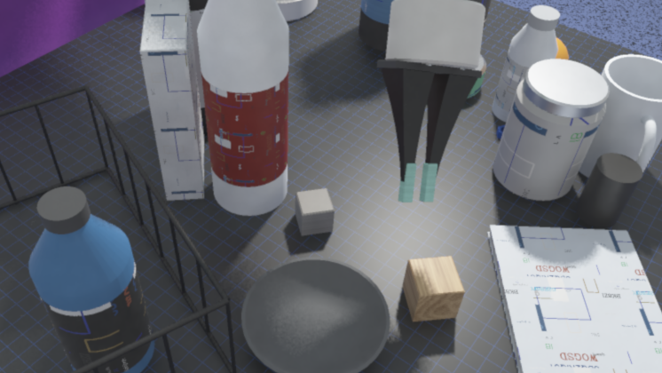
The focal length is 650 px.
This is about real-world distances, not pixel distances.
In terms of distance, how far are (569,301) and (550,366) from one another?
72mm

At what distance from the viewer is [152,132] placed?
72.2 centimetres

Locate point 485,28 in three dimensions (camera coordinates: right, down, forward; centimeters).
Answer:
(21.5, -21.9, 91.6)

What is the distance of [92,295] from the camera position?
0.42m

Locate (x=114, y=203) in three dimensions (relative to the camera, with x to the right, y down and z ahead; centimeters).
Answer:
(-21.8, 1.7, 64.2)

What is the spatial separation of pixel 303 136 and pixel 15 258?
0.32 m

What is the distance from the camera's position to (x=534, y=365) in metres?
0.53

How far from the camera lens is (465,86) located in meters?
0.52

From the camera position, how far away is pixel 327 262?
57.2 cm

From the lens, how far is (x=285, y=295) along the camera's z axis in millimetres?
566

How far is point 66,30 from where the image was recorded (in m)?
0.90

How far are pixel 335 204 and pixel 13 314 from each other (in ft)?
1.03

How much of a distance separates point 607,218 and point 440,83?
9.90 inches

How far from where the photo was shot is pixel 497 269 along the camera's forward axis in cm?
61.0

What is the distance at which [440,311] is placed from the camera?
0.56 metres

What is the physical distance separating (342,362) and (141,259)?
0.697ft

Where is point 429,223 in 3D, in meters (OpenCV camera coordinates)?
(0.097, 0.037, 0.648)

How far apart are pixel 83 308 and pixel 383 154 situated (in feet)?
1.26
